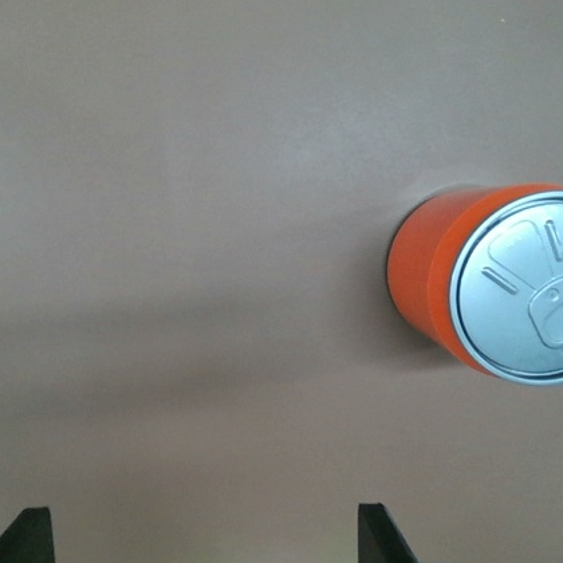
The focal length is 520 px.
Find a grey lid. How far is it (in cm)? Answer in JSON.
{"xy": [551, 278], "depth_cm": 43.0}
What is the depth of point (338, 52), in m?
0.586
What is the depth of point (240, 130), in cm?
61.0
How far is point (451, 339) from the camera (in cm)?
46.7
